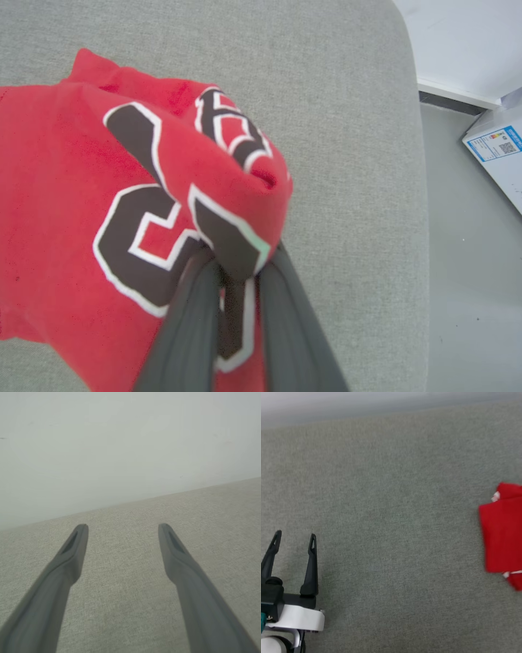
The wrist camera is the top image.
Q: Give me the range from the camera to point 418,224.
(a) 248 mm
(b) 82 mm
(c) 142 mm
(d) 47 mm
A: a
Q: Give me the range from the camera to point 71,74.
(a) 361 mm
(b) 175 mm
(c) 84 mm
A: b
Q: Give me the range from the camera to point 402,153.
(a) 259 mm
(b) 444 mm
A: a
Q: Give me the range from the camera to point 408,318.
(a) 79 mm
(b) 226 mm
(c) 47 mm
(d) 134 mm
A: b
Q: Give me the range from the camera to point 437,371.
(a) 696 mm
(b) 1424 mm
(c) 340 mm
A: a
